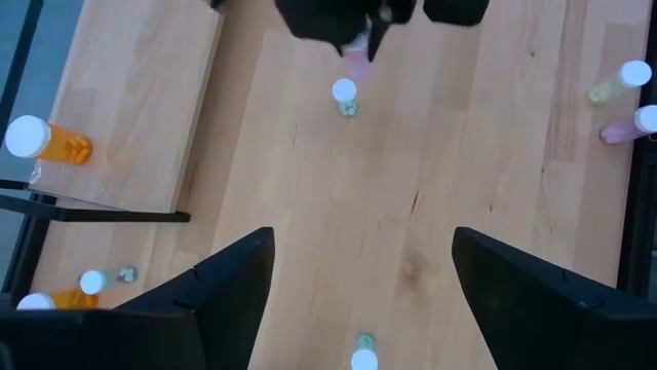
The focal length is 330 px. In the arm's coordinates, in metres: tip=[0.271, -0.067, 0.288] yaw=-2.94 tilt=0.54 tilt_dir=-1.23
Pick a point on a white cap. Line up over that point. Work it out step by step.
White cap: at (345, 90)
Going straight down, the gripper lands at: (361, 251)
Offset right in the picture: about -0.014 m
Offset up in the picture: about 0.174 m
Picture right, in the arm's axes = (cos(yaw), sin(yaw)) = (cos(-2.94), sin(-2.94)) = (-0.980, -0.200)
Picture up, in the arm's axes = (-sin(yaw), cos(yaw)) = (0.200, -0.980)
Move = offset right * picture right + offset up * picture up = -0.014 * (-0.980, -0.200) + 0.174 * (0.200, -0.980) = (0.049, -0.168) m
Target = tip + move = (0.271, -0.067) + (0.049, -0.168) = (0.320, -0.235) m
Length of the move = sqrt(0.049^2 + (-0.168)^2) = 0.175 m
Lined up before the move (within 0.02 m)? 0.175 >= 0.02, so no
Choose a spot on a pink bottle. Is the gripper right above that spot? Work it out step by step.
Pink bottle: at (626, 130)
Going straight down, the gripper lands at: (361, 251)
Offset right in the picture: about 0.286 m
Offset up in the picture: about 0.125 m
Picture right, in the arm's axes = (cos(yaw), sin(yaw)) = (cos(-2.94), sin(-2.94)) = (-0.980, -0.200)
Picture up, in the arm's axes = (-sin(yaw), cos(yaw)) = (0.200, -0.980)
Move = offset right * picture right + offset up * picture up = 0.286 * (-0.980, -0.200) + 0.125 * (0.200, -0.980) = (-0.255, -0.180) m
Target = tip + move = (0.271, -0.067) + (-0.255, -0.180) = (0.016, -0.247) m
Length of the move = sqrt((-0.255)^2 + (-0.180)^2) = 0.312 m
Lined up (within 0.02 m)? 0.312 >= 0.02, so no
